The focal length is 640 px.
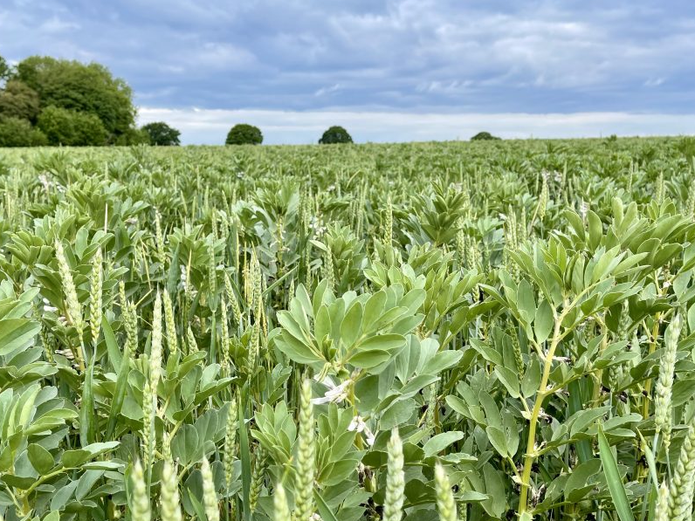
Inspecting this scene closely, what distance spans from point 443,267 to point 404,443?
567mm

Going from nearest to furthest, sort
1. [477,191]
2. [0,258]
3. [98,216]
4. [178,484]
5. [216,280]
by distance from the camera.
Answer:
[178,484] → [0,258] → [216,280] → [98,216] → [477,191]

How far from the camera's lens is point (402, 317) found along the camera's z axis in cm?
128

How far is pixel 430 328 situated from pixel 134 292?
163 centimetres

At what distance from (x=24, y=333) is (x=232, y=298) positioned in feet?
1.90

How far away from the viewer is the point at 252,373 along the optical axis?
5.66 feet

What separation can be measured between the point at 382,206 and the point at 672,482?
292 centimetres

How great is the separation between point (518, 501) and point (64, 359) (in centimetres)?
139

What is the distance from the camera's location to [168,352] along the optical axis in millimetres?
2287

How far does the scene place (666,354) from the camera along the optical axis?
41.9 inches

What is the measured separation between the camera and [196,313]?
8.84 ft

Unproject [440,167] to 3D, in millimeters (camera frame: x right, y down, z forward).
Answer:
(1223, -1233, 8635)

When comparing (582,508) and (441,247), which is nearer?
(582,508)

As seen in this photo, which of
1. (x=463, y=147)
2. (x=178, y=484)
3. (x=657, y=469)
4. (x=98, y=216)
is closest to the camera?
(x=178, y=484)

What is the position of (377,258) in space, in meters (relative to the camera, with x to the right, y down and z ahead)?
(0.10, -0.01, 2.13)

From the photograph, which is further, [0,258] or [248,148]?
[248,148]

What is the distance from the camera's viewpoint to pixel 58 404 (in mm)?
1419

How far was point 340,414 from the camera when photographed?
1161mm

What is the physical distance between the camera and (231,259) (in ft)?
11.9

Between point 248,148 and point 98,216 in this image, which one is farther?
point 248,148

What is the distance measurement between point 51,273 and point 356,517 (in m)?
1.17

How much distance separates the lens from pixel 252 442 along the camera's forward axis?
1.84 m

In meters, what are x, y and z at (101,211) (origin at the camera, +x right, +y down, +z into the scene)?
(-1.26, -0.25, 3.23)
